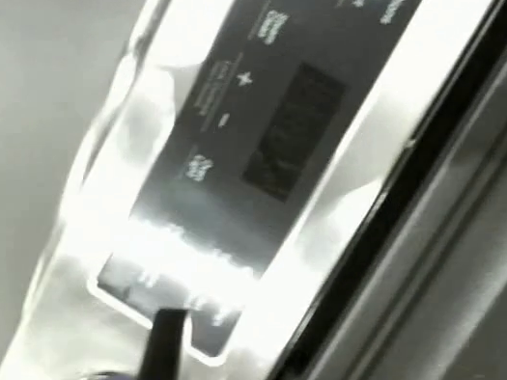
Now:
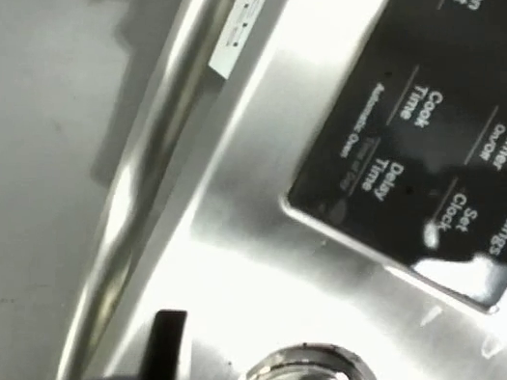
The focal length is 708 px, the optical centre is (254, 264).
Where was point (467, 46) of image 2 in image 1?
[196, 202]
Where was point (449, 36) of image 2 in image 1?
[186, 195]
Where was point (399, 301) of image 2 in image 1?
hidden
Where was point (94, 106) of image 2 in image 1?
hidden
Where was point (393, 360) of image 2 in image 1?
out of view
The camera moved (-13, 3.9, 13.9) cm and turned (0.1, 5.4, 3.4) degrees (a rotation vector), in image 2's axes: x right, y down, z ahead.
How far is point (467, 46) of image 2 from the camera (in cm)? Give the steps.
Match in image 1: (196, 202)
Lens distortion: small
Without the rotation = (196, 202) rotated by (-0.1, -5.4, -3.4) degrees = (125, 208)
Disparity in x = 125 − 467 = -342 px
Pixels from centre = 125 − 254 = -129 px
Depth = (focal length × move right − pixels from centre × move ahead) ÷ disparity = (708 × (-13) − (-129) × 13.9) ÷ (-342) = (-9204 − (-1793.1)) ÷ (-342) = -7410.9 ÷ (-342) = 21.7 cm
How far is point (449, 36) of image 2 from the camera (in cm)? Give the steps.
Match in image 1: (186, 195)
Lens distortion: small
Without the rotation = (186, 195) rotated by (-0.1, -5.4, -3.4) degrees = (114, 202)
Disparity in x = 114 − 449 = -335 px
Pixels from centre = 114 − 254 = -140 px
Depth = (focal length × move right − pixels from centre × move ahead) ÷ disparity = (708 × (-13) − (-140) × 13.9) ÷ (-335) = (-9204 − (-1946)) ÷ (-335) = -7258 ÷ (-335) = 21.7 cm
